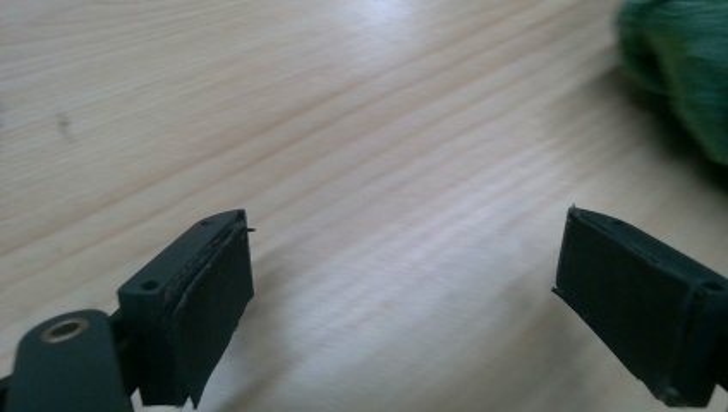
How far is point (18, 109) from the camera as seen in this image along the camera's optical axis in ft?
0.46

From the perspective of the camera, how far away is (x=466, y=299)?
107 millimetres

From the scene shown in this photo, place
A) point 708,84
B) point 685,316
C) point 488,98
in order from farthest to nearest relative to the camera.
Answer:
point 488,98
point 708,84
point 685,316

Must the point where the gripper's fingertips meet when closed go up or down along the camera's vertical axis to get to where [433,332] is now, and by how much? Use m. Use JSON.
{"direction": "down", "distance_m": 0.027}

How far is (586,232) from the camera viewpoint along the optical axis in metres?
0.08

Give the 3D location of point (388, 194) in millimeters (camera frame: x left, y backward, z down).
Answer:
(-8, -122, -4)

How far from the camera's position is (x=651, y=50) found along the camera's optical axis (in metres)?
0.12

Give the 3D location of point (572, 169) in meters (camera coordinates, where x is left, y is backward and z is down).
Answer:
(-0.071, -0.127, -0.013)

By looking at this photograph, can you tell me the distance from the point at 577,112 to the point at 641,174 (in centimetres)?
3.1

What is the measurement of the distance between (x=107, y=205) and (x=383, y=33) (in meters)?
0.12

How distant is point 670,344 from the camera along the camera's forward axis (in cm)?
6.4

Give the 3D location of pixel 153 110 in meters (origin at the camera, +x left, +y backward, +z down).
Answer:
(0.078, -0.138, -0.036)

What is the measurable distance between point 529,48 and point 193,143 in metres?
0.14

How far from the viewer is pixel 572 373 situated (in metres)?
0.10

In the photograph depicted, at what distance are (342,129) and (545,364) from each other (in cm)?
9.6

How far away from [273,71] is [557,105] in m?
0.11

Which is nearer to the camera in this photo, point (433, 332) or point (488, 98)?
point (433, 332)

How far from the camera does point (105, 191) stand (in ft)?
0.40

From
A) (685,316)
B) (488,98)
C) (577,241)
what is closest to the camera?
(685,316)

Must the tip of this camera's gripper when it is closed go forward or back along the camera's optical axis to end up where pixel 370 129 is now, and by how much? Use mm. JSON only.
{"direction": "forward", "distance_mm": 21}

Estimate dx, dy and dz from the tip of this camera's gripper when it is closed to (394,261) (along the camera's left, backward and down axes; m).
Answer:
(0.001, 0.002, 0.009)

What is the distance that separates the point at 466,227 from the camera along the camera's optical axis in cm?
11.7

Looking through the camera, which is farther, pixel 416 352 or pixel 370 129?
pixel 370 129

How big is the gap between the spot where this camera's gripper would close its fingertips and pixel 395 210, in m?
0.009

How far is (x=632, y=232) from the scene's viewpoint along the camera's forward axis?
76 millimetres

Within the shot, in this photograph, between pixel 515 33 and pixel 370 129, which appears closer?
pixel 370 129

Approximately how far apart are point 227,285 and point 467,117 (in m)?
0.10
